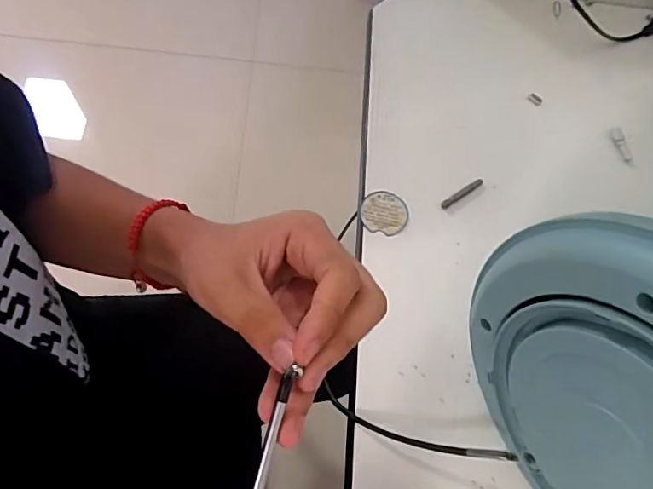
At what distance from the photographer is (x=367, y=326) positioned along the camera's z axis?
25.8cm

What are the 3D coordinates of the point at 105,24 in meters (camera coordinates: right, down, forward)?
(-0.832, -0.829, 1.970)

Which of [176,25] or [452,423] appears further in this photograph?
[176,25]

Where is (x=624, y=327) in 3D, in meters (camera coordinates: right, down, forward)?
(0.142, 0.040, 0.250)

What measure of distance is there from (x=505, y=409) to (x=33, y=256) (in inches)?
13.36

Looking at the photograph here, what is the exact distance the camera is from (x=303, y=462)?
104.2 cm

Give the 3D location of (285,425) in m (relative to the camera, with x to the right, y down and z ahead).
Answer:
(-0.018, 0.079, 0.228)

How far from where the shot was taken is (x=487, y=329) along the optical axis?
34.9cm

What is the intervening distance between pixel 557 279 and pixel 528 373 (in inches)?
2.91

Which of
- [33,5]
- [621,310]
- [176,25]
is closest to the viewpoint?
[621,310]

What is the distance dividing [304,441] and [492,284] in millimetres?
810

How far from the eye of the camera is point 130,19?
6.545 ft

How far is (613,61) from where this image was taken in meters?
0.57

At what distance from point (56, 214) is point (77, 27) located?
1906 mm

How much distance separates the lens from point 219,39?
6.781 feet

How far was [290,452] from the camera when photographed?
102.6 cm

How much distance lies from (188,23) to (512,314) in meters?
2.00

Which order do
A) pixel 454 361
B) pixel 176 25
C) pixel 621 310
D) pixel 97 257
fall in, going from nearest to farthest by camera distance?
1. pixel 621 310
2. pixel 97 257
3. pixel 454 361
4. pixel 176 25

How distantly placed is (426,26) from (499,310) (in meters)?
0.37

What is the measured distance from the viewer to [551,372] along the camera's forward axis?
30.4cm

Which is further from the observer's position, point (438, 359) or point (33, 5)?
point (33, 5)

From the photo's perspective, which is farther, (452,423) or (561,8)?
(561,8)

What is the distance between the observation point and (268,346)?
0.784ft
